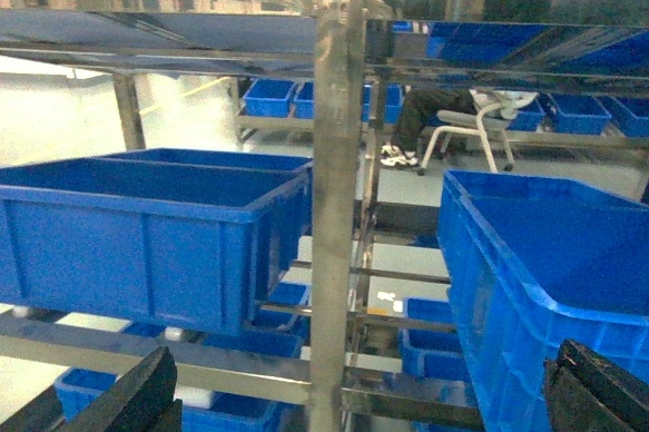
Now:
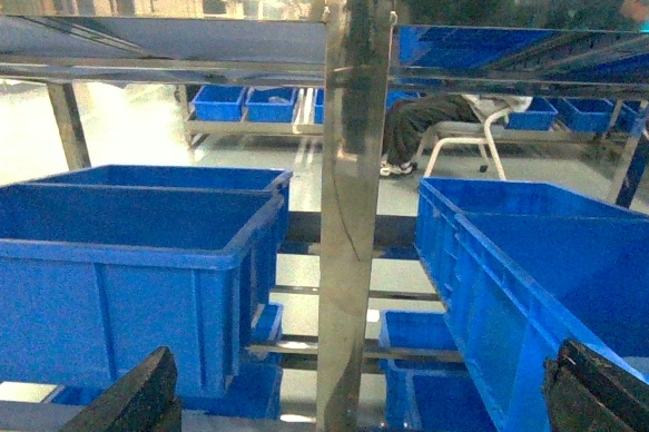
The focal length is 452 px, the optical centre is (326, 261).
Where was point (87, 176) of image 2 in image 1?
[142, 156]
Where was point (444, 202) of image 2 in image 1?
[458, 188]
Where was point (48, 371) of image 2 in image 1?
[101, 304]
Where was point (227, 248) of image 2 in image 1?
[248, 206]
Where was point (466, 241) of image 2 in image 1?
[465, 218]
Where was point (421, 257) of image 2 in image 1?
[440, 244]
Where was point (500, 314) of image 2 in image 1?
[481, 277]
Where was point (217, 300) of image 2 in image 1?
[237, 249]
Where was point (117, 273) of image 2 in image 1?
[158, 222]
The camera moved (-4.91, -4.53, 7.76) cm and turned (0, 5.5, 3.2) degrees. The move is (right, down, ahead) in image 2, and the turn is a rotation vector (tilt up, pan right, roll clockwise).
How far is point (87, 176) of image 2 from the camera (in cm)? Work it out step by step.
In image 1: (142, 156)
Lens distortion: small
Corrected for the turn = (142, 156) rotated by (0, -5.5, -3.2) degrees = (83, 163)
Parallax in y = 163 - 176 = -13 px
Pixels from centre = 163 - 261 = -98 px
Depth = (focal length * move down - pixels from centre * move ahead) / parallax = (452 * (-4.53) - (-98) * 7.76) / (-13) = (-2047.56 - (-760.48)) / (-13) = -1287.08 / (-13) = 99.0 cm
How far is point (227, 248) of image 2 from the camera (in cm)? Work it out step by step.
In image 1: (248, 206)
Lens distortion: small
Corrected for the turn = (248, 206) rotated by (0, -5.5, -3.2) degrees = (199, 211)
Parallax in y = 211 - 248 = -37 px
Pixels from centre = 211 - 261 = -50 px
Depth = (focal length * move down - pixels from centre * move ahead) / parallax = (452 * (-4.53) - (-50) * 7.76) / (-37) = (-2047.56 - (-388)) / (-37) = -1659.56 / (-37) = 44.9 cm
